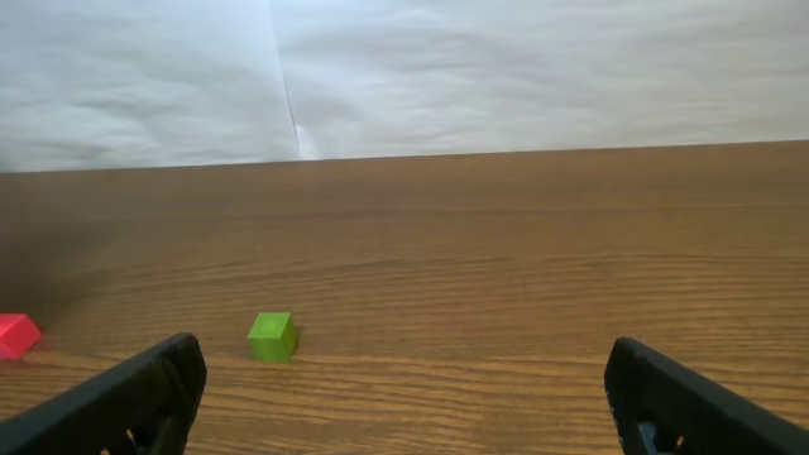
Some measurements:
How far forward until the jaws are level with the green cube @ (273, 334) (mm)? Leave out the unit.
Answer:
140
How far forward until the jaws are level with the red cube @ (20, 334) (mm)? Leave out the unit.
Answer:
150
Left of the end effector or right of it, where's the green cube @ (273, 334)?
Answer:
left
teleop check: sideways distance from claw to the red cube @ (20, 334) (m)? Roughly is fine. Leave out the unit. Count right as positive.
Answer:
-0.33
